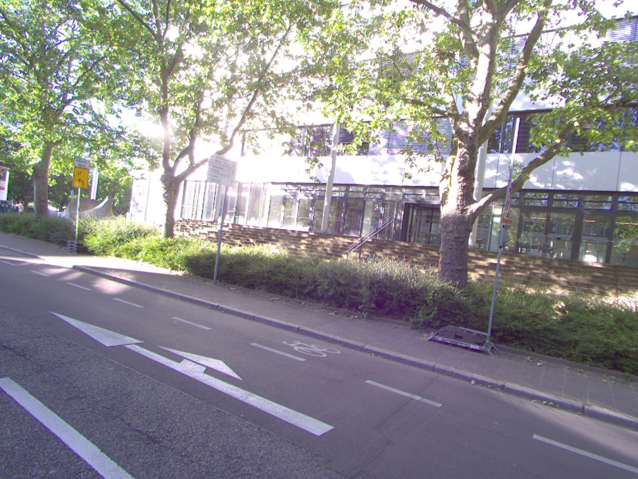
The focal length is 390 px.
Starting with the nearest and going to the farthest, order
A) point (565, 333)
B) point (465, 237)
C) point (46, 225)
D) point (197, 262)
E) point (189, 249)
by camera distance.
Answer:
1. point (565, 333)
2. point (465, 237)
3. point (197, 262)
4. point (189, 249)
5. point (46, 225)

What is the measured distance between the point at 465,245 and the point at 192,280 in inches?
308

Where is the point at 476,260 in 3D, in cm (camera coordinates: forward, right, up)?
(1528, 620, -78)

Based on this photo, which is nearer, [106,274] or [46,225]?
[106,274]

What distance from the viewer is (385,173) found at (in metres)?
23.0

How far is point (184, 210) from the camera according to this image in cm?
3359

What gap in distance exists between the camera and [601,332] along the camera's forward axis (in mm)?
7009

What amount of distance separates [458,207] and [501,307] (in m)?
2.22

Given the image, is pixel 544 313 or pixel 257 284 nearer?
pixel 544 313

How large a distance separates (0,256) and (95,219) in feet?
18.3

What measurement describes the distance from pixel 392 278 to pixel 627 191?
14228 mm

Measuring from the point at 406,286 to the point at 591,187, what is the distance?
13.9m

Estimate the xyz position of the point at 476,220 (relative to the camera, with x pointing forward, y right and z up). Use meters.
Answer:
(8.66, 3.52, 0.41)

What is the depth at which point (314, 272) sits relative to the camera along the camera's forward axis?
10.2 m

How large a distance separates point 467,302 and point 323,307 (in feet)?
10.9

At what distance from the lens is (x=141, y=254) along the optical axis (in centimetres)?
1380

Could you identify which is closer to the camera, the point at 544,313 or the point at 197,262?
the point at 544,313

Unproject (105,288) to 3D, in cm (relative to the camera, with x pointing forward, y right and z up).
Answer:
(938, -501, -112)

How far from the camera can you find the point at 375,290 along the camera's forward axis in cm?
875

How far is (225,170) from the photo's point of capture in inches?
445

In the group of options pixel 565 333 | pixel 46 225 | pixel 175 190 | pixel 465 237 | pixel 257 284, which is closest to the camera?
pixel 565 333

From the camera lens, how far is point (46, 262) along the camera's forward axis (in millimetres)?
12927

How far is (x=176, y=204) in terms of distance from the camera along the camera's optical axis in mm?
14411
